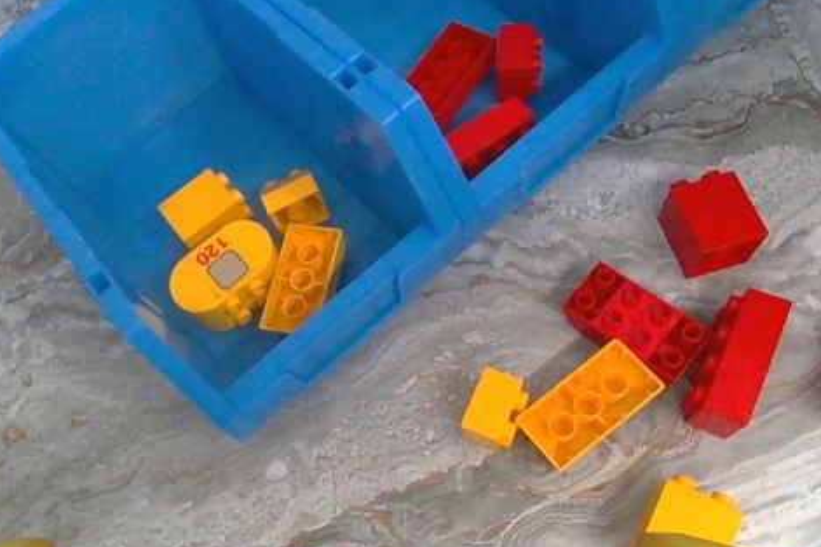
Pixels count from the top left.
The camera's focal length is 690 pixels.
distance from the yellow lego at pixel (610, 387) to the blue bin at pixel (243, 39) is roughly 10.6 inches
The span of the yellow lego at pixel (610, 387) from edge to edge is 1.2 inches.
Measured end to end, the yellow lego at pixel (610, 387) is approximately 2.5 inches.
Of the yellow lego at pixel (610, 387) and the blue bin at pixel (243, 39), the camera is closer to the yellow lego.
